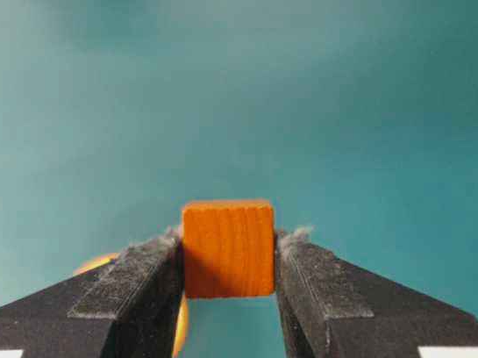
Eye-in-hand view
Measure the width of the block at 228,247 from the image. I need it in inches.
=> 0.9 inches
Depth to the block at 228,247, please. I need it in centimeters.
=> 14.1 centimeters
